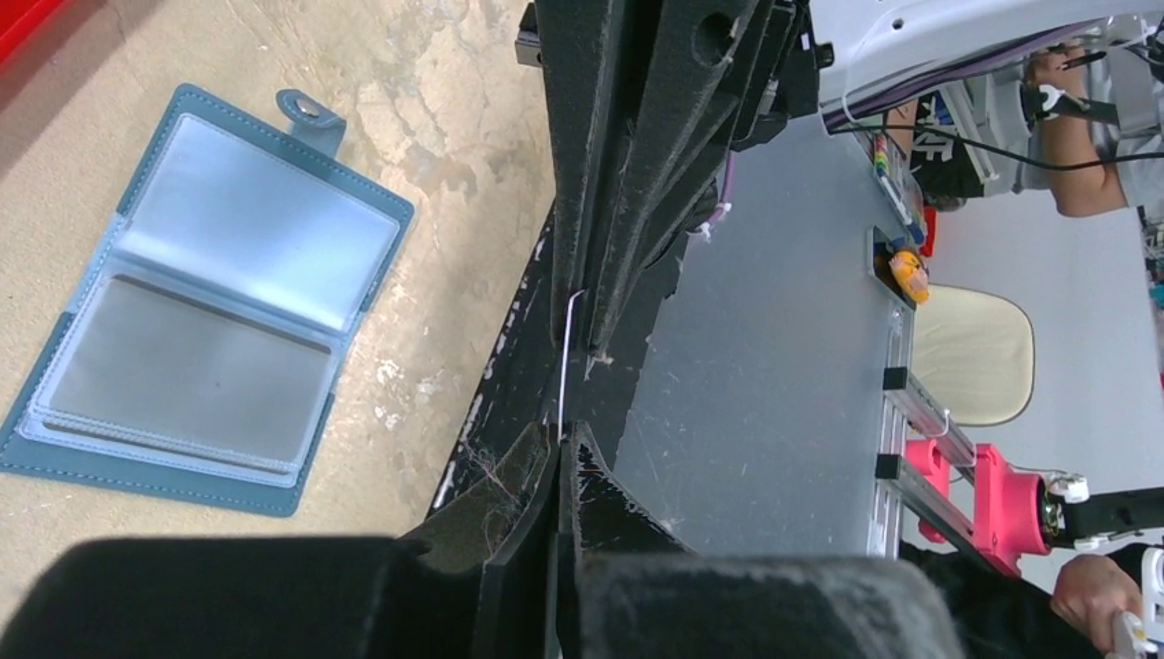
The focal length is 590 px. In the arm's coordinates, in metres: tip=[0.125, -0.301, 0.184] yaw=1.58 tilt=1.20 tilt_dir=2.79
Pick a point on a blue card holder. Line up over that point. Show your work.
Blue card holder: at (176, 398)
Spot straight below the gripper: (326, 451)
Offset right in the image ≈ -0.064 m
Offset up in the image ≈ 0.019 m
Image right, in the arm's axes = (cos(yaw), sin(yaw)) = (cos(1.58), sin(1.58)) = (-0.009, 1.000)
Image up, in the arm's axes = (-sin(yaw), cos(yaw)) = (-1.000, -0.009)
Move = offset right · image right + offset up · image up = -0.064 · (-0.009, 1.000) + 0.019 · (-1.000, -0.009) = (-0.018, -0.064) m
Target = tip + move = (0.125, -0.301) + (-0.018, -0.064) = (0.107, -0.365) m
Distance to move = √((-0.018)² + (-0.064)²) = 0.066 m
Already lined up (within 0.02 m)? 0.066 ≥ 0.02, so no
